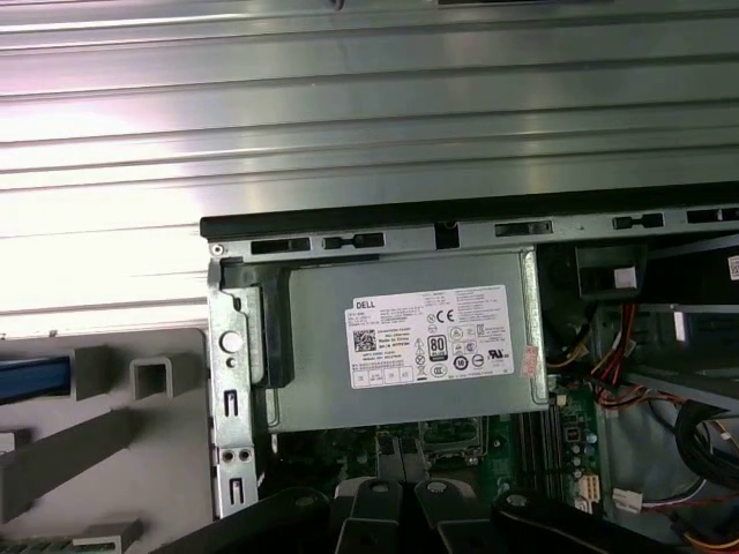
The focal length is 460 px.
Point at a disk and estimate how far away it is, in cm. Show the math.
Location: (29, 376)
Edges: (33, 358), (36, 398)
Apparent size = sqrt((36 - 33)^2 + (398 - 358)^2) = 40 px
True size ≈ 2.6 cm
Distance from the camera = focal length * true size / apparent size = 460 * 2.6 / 40 = 29.9 cm
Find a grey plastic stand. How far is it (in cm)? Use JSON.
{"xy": [174, 463], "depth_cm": 36.1}
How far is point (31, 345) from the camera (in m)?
0.365
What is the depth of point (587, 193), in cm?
21.2
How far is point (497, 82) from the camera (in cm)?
38.6
